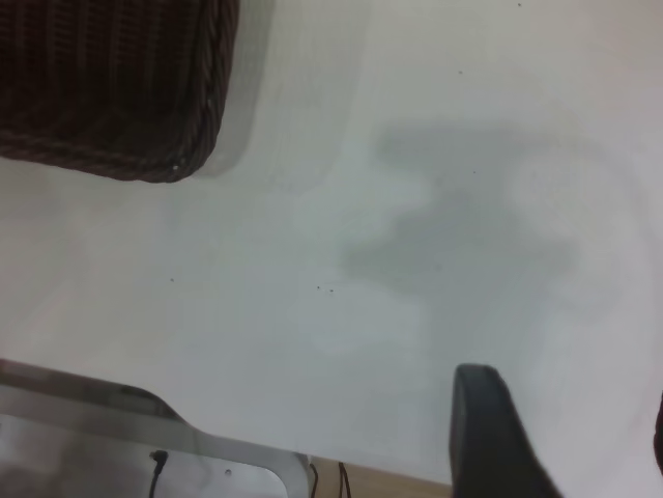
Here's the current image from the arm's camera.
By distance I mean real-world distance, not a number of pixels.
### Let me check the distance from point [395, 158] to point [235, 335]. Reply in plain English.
Point [395, 158] and point [235, 335] are 175 mm apart.

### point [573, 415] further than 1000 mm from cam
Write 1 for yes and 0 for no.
0

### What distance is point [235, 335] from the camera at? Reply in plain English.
In camera coordinates, point [235, 335] has a depth of 469 mm.

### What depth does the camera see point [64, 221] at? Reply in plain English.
The camera sees point [64, 221] at a depth of 461 mm.

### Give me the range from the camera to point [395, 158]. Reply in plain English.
Measured from the camera, point [395, 158] is 450 mm away.

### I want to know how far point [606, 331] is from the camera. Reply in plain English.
Along the camera's viewing axis, point [606, 331] is 462 mm out.

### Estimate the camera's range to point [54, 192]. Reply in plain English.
Judging by eye, point [54, 192] is 459 mm from the camera.

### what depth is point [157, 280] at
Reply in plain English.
Judging by eye, point [157, 280] is 465 mm from the camera.

